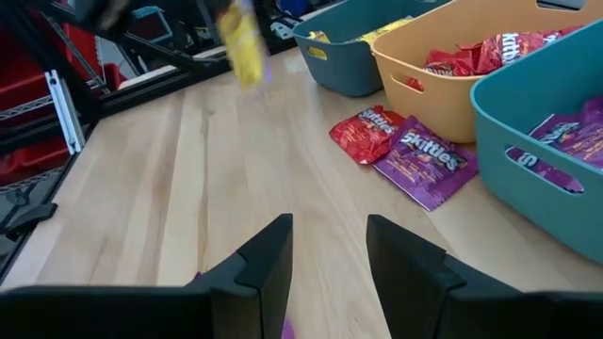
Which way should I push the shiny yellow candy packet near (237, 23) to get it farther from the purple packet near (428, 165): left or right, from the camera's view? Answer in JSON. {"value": "left"}
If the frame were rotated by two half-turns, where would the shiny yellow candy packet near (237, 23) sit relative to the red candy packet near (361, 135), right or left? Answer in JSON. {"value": "left"}
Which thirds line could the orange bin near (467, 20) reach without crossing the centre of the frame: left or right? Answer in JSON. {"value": "right"}
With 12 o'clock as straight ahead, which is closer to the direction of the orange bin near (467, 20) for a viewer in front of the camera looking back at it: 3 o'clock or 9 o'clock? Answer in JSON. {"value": "9 o'clock"}
